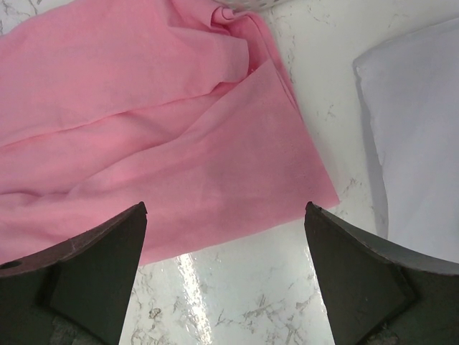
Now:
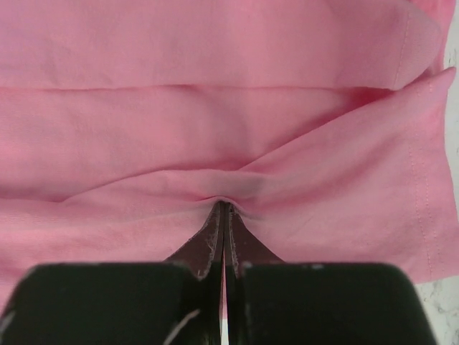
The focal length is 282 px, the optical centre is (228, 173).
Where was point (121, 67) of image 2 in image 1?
[91, 111]
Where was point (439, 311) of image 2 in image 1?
hidden
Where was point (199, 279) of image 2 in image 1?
on the gripper
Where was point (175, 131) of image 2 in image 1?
[121, 139]
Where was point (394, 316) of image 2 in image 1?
on the gripper
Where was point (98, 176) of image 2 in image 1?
[84, 173]
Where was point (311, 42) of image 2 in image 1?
[188, 70]
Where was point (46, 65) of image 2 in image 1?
[57, 119]
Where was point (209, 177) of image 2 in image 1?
[139, 160]
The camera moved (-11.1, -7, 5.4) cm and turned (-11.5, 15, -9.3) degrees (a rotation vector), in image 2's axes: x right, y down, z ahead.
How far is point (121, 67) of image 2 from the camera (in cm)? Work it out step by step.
Match in image 1: (91, 111)
Lens distortion: small
Corrected for the turn = (91, 111) rotated by (11.5, -15, 9.3) degrees = (-13, -7)
Parallax in x = -13 − 121 = -134 px
Pixels from centre = -13 − 228 = -241 px
Depth = (focal length × move right − pixels from centre × move ahead) ÷ parallax = (282 × (-11.1) − (-241) × 5.4) ÷ (-134) = (-3130.2 − (-1301.4)) ÷ (-134) = -1828.8 ÷ (-134) = 13.6 cm
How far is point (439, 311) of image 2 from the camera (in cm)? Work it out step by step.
Match in image 1: hidden, so can't triangulate
Depth by eye ≈ 18.2 cm
